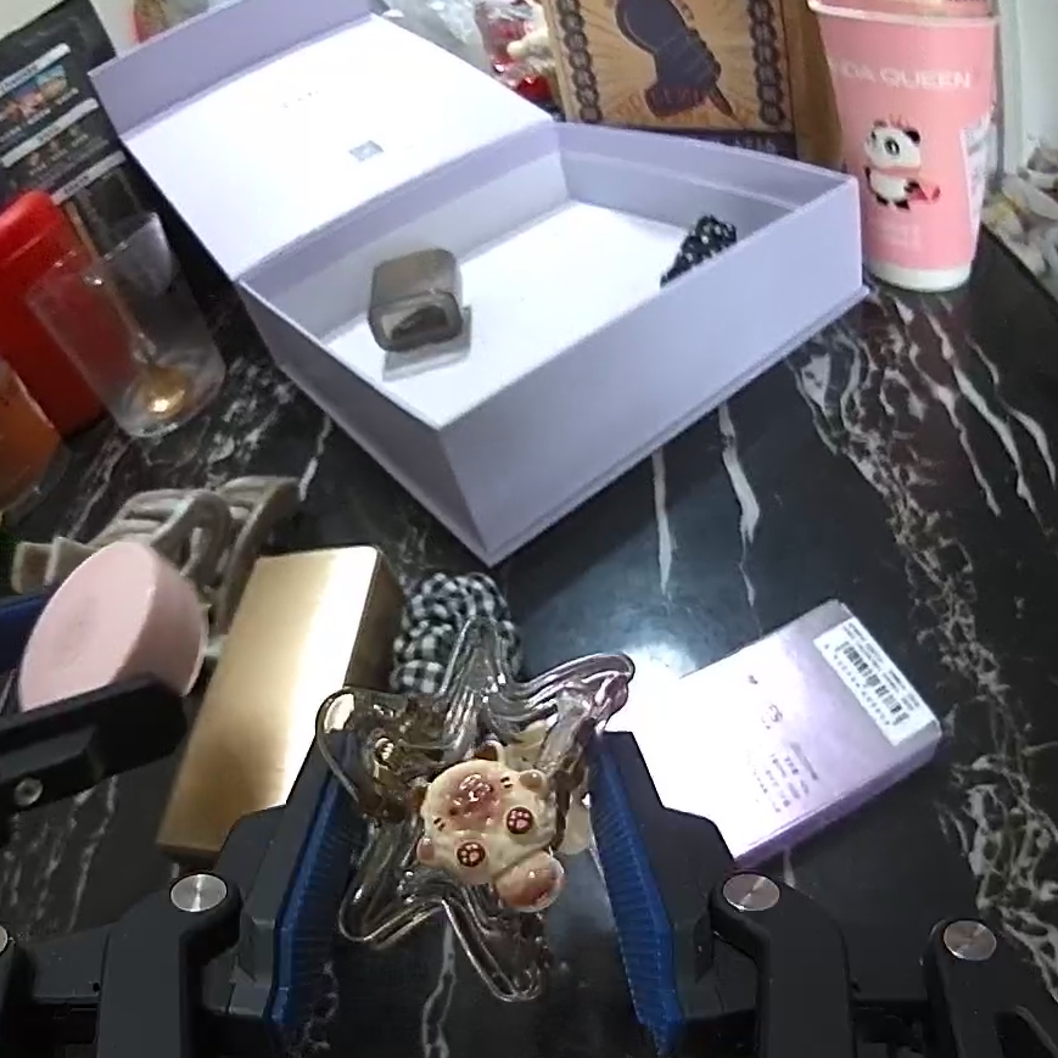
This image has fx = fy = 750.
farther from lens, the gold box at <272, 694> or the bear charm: the gold box
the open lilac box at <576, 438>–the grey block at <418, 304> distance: 13.3 cm
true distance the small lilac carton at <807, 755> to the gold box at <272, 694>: 13.8 cm
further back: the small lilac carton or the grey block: the grey block
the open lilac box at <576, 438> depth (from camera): 24.6 cm
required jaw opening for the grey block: 4.5 cm
